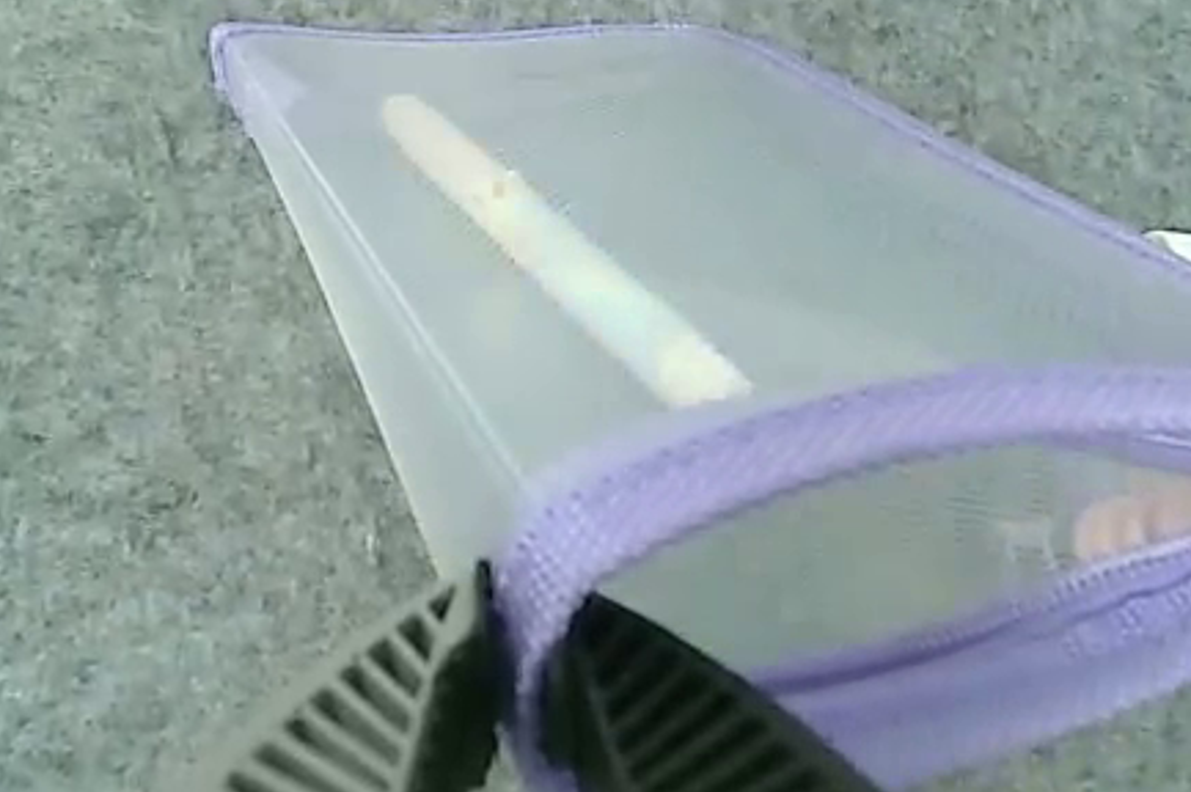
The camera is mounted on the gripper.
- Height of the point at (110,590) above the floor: 0.0 inches
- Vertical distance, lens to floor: 11.2 inches
